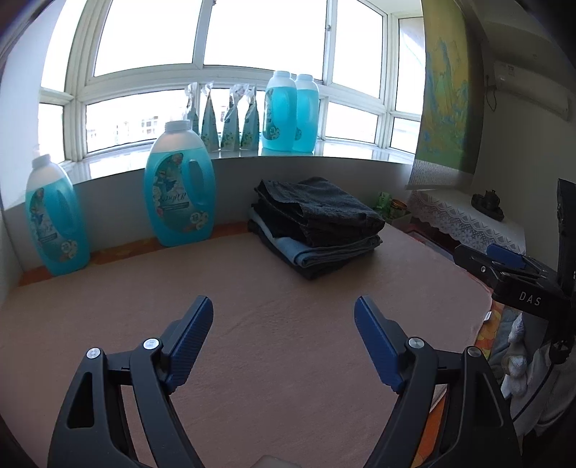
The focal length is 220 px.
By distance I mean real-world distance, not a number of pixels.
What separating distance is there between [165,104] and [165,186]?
3.008 feet

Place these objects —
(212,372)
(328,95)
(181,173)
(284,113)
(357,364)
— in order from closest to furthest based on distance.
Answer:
1. (212,372)
2. (357,364)
3. (181,173)
4. (284,113)
5. (328,95)

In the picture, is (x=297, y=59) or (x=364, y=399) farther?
(x=297, y=59)

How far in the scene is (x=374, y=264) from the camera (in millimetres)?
465

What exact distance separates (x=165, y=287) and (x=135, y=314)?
3.16 inches

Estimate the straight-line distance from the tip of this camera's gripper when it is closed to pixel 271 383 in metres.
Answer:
0.16

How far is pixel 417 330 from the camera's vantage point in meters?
0.30

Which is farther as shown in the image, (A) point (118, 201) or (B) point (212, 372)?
(A) point (118, 201)

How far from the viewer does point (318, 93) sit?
0.61 meters

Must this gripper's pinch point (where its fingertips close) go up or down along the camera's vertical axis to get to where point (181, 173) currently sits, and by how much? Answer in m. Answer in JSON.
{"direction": "up", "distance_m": 0.170}

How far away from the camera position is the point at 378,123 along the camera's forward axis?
1668mm

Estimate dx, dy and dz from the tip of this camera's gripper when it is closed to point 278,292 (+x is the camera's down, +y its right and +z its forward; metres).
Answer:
(0.056, -0.008, 0.238)

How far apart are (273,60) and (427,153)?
1069 millimetres

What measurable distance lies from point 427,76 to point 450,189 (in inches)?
32.24

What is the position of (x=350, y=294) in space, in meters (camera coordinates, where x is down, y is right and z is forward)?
(0.098, 0.118, 0.375)

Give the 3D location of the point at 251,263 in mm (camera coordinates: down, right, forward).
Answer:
(49, -65, 435)

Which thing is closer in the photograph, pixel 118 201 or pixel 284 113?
pixel 118 201

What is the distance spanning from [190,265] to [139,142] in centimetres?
98.6

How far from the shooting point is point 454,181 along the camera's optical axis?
1.21 m

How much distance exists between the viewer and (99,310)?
267 mm

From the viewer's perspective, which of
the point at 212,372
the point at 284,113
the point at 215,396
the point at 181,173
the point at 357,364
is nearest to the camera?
the point at 215,396

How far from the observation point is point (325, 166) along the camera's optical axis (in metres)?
0.66

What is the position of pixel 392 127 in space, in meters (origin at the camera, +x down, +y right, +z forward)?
(-1.017, 0.997, 1.667)

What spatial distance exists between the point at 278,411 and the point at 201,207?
42.2cm

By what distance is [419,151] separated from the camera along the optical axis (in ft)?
2.65

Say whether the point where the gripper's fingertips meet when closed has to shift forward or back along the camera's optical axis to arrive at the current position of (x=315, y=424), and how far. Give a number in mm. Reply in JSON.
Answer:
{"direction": "forward", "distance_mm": 45}

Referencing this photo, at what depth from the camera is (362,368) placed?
0.797ft
